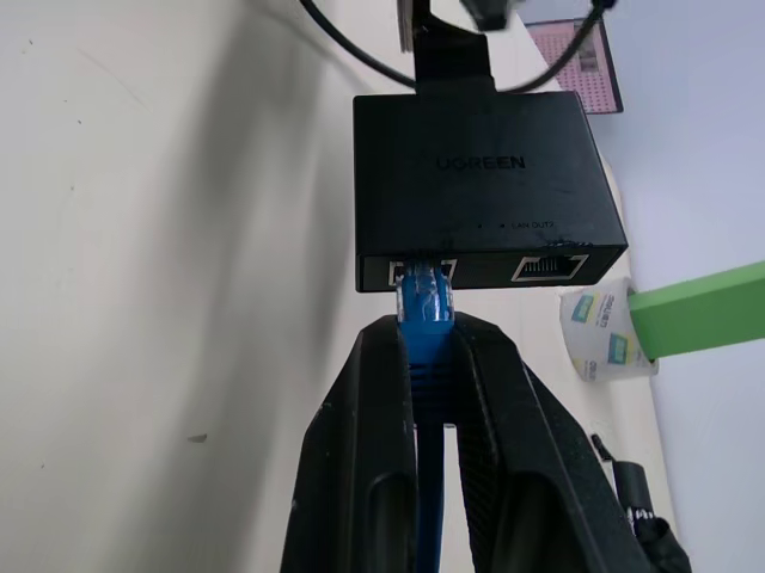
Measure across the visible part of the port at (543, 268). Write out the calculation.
True size ≈ 1.5 cm
Edge pixels: (516, 269), (581, 267)
Size in the image = √((581 − 516)² + (269 − 267)²) = 65 px
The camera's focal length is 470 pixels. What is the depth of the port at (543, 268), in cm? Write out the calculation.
Depth = focal length × true size / size in the image = 470 × 1.5 / 65 = 10.8 cm
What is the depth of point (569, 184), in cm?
11.1
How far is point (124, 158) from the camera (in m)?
0.152
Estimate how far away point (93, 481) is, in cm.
11.7
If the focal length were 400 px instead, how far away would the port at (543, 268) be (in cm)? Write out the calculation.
Depth = focal length × true size / size in the image = 400 × 1.5 / 65 = 9.2 cm
